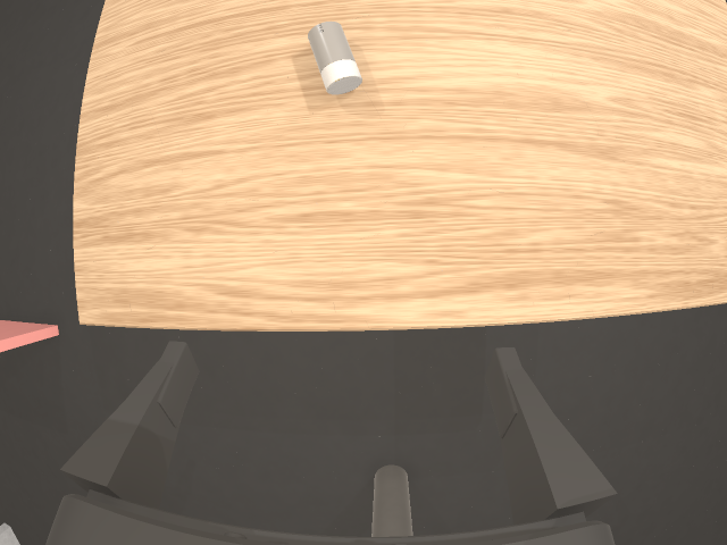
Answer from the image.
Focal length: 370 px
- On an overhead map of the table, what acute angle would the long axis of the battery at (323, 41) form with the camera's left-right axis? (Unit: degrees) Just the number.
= 72
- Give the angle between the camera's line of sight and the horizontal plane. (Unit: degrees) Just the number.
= 85
